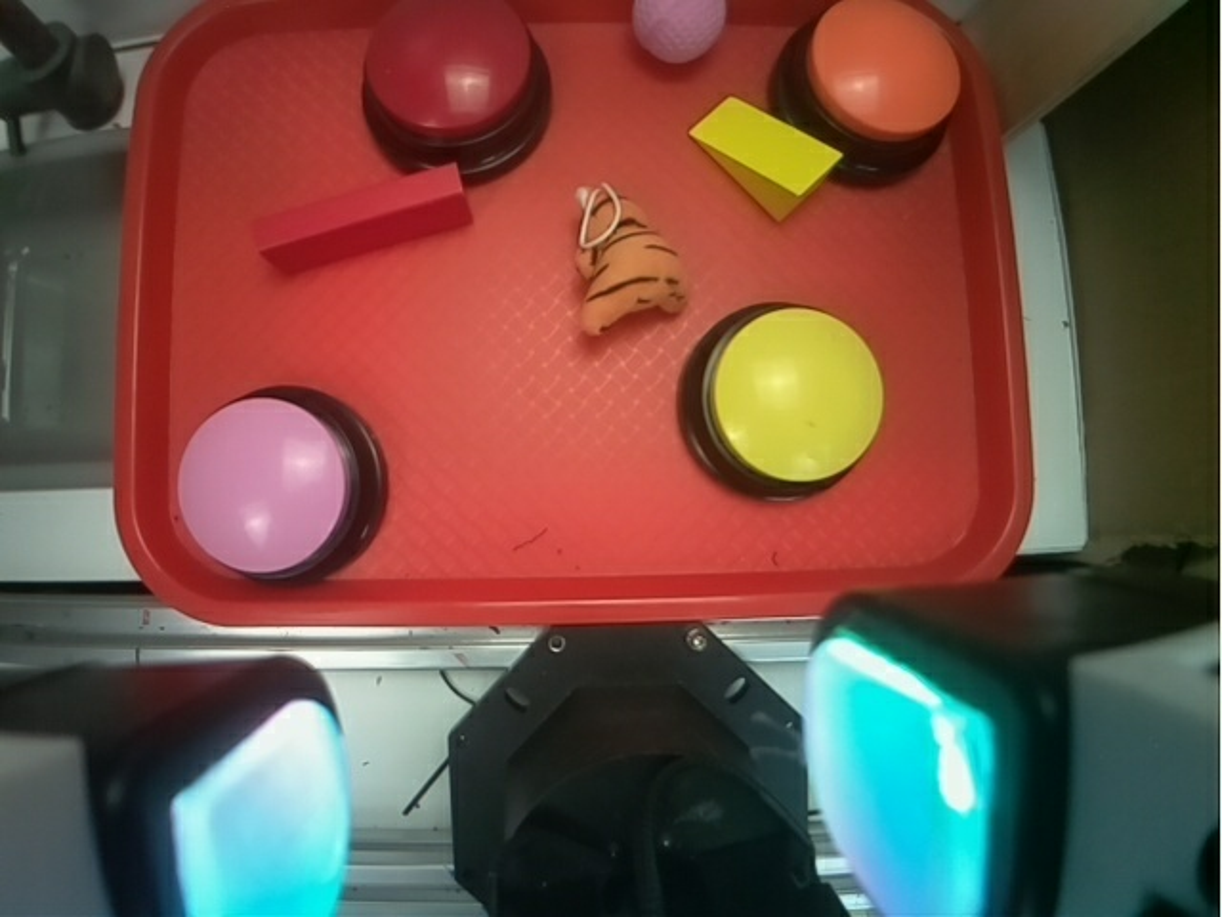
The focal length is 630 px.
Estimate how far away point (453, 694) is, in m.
0.281
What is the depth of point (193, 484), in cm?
24.4
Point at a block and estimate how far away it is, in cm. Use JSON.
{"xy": [363, 214], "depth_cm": 26.7}
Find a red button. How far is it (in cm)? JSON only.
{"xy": [457, 77], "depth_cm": 26.2}
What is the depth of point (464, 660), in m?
0.281
